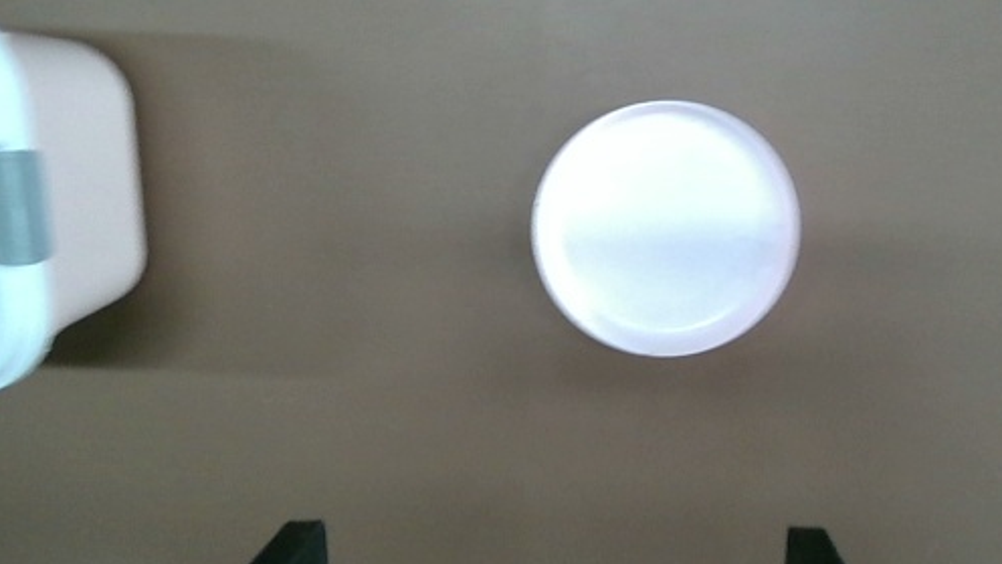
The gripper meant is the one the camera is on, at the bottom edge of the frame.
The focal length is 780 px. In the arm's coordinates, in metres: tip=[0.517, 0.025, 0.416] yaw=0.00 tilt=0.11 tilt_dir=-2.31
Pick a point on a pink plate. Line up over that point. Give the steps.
Pink plate: at (663, 231)
Going straight down, the gripper lands at: (635, 230)
Gap right in the image ≈ 0.021 m
Gap up in the image ≈ -0.001 m
Image right, in the arm's axes = (cos(yaw), sin(yaw)) = (cos(0.00), sin(0.00)) = (1.000, 0.000)
Image up, in the arm's axes = (-sin(yaw), cos(yaw)) = (0.000, 1.000)
Move = gap right · image right + gap up · image up = 0.021 · (1.000, 0.000) + (-0.001) · (0.000, 1.000) = (0.021, -0.001) m
New position = tip + move = (0.517, 0.025) + (0.021, -0.001) = (0.538, 0.024) m
Length of the move = √(0.021² + (-0.001)²) = 0.021 m
Lined up before the move (within 0.02 m)? 0.021 ≥ 0.02, so no
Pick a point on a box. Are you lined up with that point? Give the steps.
Box: at (25, 237)
Going straight down, the gripper lands at: (635, 230)
Gap right in the image ≈ -0.342 m
Gap up in the image ≈ 0.022 m
Image right, in the arm's axes = (cos(yaw), sin(yaw)) = (cos(0.00), sin(0.00)) = (1.000, 0.000)
Image up, in the arm's axes = (-sin(yaw), cos(yaw)) = (0.000, 1.000)
Move = gap right · image right + gap up · image up = -0.342 · (1.000, 0.000) + 0.022 · (0.000, 1.000) = (-0.342, 0.022) m
New position = tip + move = (0.517, 0.025) + (-0.342, 0.022) = (0.175, 0.047) m
Length of the move = √((-0.342)² + 0.022²) = 0.343 m
Lined up (within 0.02 m)? 0.343 ≥ 0.02, so no
